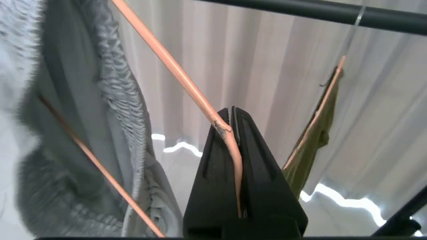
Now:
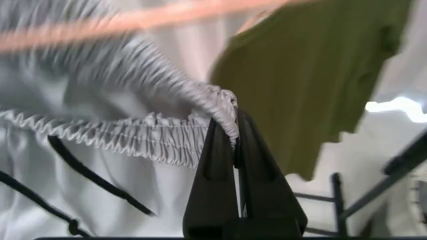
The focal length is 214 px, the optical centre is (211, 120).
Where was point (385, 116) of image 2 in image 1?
[356, 213]
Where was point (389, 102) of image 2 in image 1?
[361, 201]
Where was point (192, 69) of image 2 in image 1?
[193, 126]
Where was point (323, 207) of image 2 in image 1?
out of view
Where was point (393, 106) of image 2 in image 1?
[364, 205]
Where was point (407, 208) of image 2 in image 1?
out of view
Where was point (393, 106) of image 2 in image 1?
[363, 205]
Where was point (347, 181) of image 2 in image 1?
out of view
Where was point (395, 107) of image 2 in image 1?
[365, 206]
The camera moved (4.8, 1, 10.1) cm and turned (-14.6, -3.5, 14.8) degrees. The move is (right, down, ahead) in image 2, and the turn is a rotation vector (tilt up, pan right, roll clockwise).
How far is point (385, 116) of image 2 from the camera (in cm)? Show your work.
In image 1: (356, 213)
Lens distortion: too large to triangulate
Depth by eye ≈ 117.6 cm
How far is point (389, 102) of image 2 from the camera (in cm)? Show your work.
In image 1: (361, 201)
Lens distortion: too large to triangulate
Depth by eye ≈ 115.2 cm
